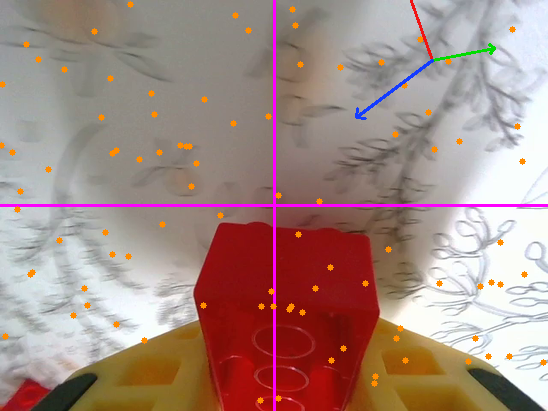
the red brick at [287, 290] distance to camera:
5.9 centimeters
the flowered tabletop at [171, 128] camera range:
7.6 centimeters
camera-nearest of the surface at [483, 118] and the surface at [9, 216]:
the surface at [483, 118]
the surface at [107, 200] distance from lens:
9.4 centimeters
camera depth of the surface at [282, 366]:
7.0 centimeters
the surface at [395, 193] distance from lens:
7.3 centimeters
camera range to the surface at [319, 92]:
6.4 centimeters
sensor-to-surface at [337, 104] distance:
6.5 centimeters
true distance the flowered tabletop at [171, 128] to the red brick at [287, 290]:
4.5 centimeters
